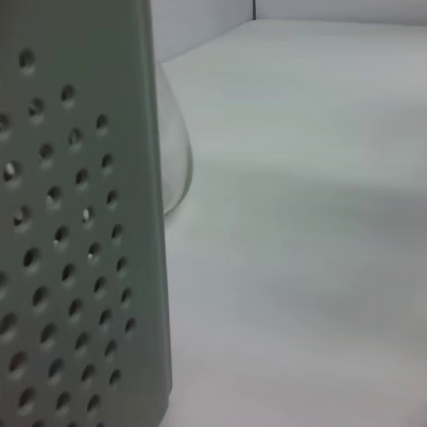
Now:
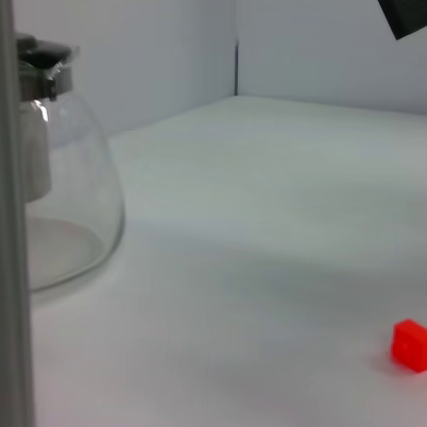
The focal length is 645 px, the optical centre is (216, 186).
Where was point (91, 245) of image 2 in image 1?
[166, 189]
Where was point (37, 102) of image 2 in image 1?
hidden
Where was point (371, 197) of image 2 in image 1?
[417, 119]
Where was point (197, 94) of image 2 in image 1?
[218, 21]
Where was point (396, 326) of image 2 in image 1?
out of view
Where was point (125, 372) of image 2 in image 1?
[228, 307]
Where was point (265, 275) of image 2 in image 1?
[333, 206]
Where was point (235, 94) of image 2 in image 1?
[253, 18]
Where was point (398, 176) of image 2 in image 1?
out of view
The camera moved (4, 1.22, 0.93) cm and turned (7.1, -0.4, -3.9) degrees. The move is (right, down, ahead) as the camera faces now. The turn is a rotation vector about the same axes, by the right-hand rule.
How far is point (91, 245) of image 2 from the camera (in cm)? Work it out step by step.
Match in image 1: (166, 189)
Lens distortion: small
With the camera's turn undone = (166, 189) rotated by (-7.1, 0.4, 3.9) degrees = (167, 266)
Shift in x = 167 - 91 = 76 px
Pixels from centre = 167 - 216 = -49 px
Depth = (focal length · move right - pixels from centre · move ahead) / shift = (645 · 4 - (-49) · 0.93) / 76 = (2580 - (-45.57)) / 76 = 2625.57 / 76 = 34.5 cm
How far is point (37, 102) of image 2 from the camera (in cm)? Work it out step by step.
Match in image 1: hidden, so can't triangulate
Depth ≈ 30.7 cm
